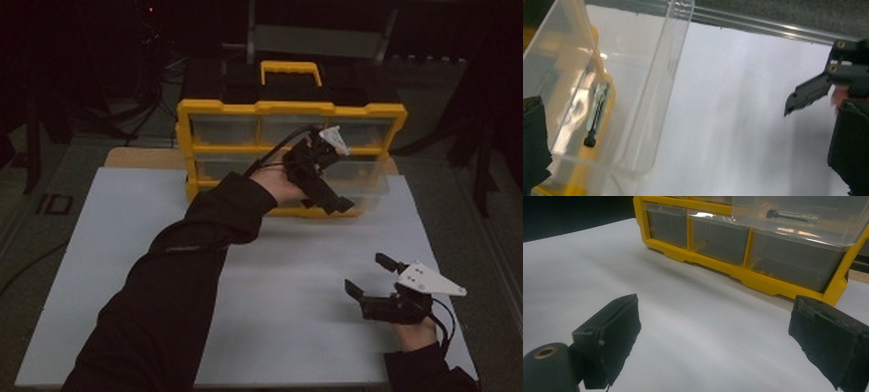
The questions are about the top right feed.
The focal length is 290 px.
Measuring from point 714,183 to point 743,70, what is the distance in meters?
0.154

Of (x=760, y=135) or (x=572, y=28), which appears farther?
(x=760, y=135)

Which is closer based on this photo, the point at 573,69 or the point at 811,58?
the point at 573,69

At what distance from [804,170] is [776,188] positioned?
39 mm

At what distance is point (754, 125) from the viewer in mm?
350

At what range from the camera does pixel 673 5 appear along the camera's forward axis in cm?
16.2

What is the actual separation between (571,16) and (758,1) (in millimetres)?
1206

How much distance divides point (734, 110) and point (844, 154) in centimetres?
26.8

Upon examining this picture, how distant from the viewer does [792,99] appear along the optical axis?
0.770ft

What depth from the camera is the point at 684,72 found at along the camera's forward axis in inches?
14.92

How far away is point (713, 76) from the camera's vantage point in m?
0.380

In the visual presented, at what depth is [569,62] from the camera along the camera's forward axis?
0.663 ft

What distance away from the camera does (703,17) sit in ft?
4.204

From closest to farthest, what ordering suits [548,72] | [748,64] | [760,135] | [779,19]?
[548,72], [760,135], [748,64], [779,19]

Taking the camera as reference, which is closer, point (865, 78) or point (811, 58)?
point (865, 78)

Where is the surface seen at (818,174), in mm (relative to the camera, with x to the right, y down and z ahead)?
(130, 82, 328)

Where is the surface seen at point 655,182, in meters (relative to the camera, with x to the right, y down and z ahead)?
(-0.045, 0.091, 0.307)

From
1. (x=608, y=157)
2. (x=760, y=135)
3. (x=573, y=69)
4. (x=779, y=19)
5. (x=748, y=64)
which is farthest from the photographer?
(x=779, y=19)

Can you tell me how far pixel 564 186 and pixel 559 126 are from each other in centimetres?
8.2

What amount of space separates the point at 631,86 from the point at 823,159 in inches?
9.41

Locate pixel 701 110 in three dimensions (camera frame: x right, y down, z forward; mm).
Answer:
(5, 15, 354)

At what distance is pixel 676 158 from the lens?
0.322 m

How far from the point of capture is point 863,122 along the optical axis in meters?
0.083
